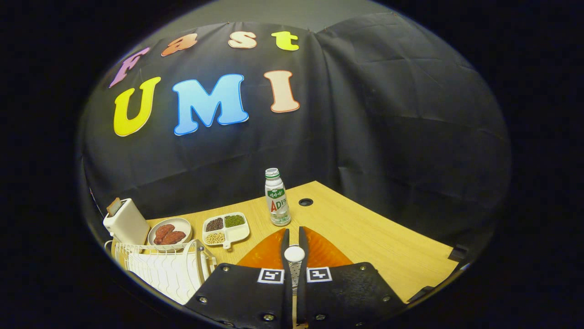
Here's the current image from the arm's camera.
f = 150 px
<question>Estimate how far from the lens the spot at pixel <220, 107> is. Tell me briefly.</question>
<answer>About 56.9 centimetres.</answer>
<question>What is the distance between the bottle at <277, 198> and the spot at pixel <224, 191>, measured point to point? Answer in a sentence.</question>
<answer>They're about 40.3 centimetres apart.</answer>
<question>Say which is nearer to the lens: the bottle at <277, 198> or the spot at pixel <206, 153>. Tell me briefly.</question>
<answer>The bottle at <277, 198>, it seems.</answer>
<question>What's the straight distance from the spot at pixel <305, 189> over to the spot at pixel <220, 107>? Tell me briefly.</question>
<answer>Looks like 58.0 centimetres.</answer>
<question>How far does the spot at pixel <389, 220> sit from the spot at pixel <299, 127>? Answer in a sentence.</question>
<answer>I get 67.6 centimetres.</answer>
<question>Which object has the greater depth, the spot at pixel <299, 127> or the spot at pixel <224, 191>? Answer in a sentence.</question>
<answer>The spot at pixel <299, 127> is deeper.</answer>
